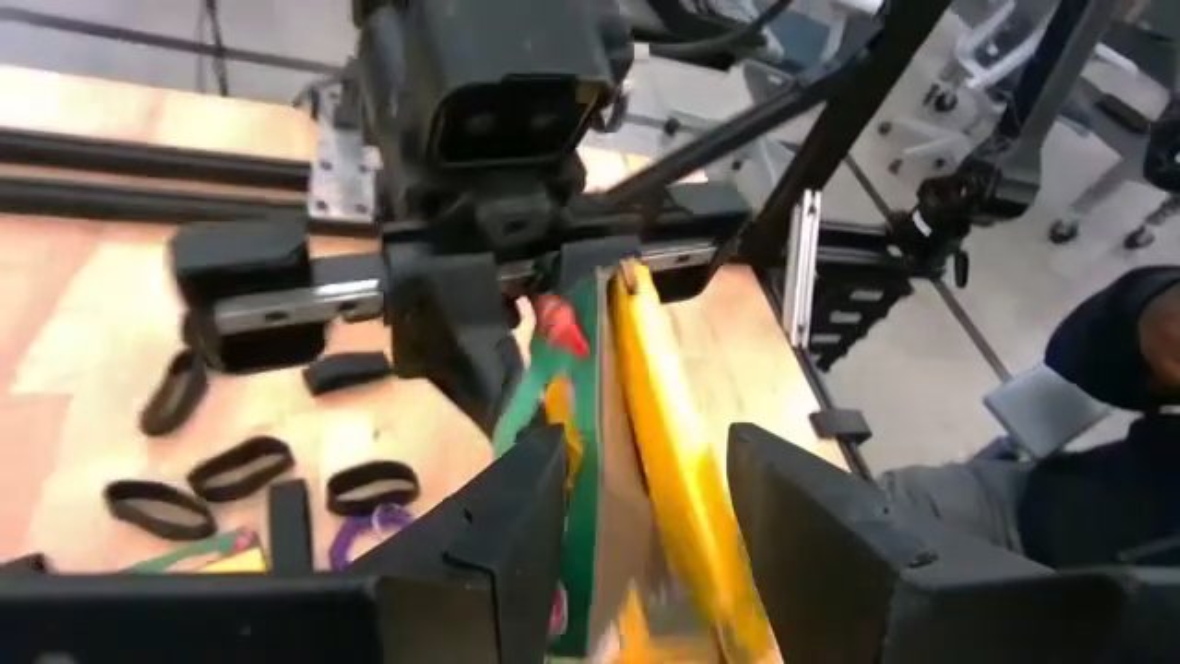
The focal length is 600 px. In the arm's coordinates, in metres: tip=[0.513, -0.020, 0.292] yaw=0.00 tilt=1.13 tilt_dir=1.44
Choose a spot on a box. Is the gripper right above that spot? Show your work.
Box: at (646, 406)
Going straight down, the gripper lands at: (650, 442)
Error right in the picture: about -0.002 m
Error up in the picture: about 0.005 m
Picture right, in the arm's axes = (cos(yaw), sin(yaw)) = (cos(0.00), sin(0.00)) = (1.000, 0.000)
Picture up, in the arm's axes = (-sin(yaw), cos(yaw)) = (0.000, 1.000)
Move = error right * picture right + error up * picture up = -0.002 * (1.000, 0.000) + 0.005 * (0.000, 1.000) = (-0.002, 0.005) m
Target = tip + move = (0.513, -0.020) + (-0.002, 0.005) = (0.511, -0.015) m
Length of the move = sqrt((-0.002)^2 + 0.005^2) = 0.005 m
Lined up (within 0.02 m)? 0.005 < 0.02, so yes
